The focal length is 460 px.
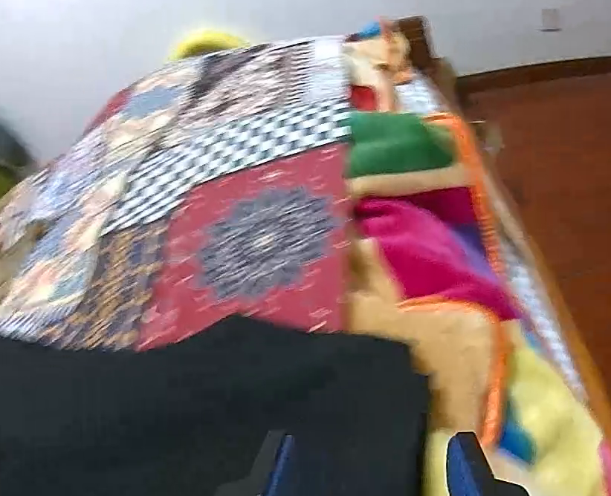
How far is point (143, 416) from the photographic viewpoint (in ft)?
0.740

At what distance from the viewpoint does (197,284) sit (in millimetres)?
342

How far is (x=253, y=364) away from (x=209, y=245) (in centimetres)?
15.9

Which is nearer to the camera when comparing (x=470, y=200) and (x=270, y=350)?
(x=270, y=350)

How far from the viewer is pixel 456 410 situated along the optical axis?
233 millimetres

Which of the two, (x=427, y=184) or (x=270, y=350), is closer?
(x=270, y=350)

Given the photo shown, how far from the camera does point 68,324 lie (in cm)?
37.2

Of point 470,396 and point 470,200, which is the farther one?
point 470,200

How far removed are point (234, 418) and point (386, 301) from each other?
0.146m

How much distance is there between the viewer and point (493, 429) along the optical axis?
0.228 metres

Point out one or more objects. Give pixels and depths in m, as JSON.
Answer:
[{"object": "pants", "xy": [173, 428], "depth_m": 0.216}, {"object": "multicoloured fleece blanket", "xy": [441, 258], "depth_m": 0.334}, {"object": "patchwork bedcover", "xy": [262, 229], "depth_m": 0.360}]

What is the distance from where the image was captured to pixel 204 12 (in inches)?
57.72

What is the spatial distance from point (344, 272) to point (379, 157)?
0.131 m

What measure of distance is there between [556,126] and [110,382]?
59.42 inches

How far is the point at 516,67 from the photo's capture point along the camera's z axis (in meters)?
1.577

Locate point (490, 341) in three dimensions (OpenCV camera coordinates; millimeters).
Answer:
(117, 57, 268)

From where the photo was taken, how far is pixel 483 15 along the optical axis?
146.1 cm

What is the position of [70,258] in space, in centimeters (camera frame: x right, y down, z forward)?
(-24.7, 0.1, 43.7)
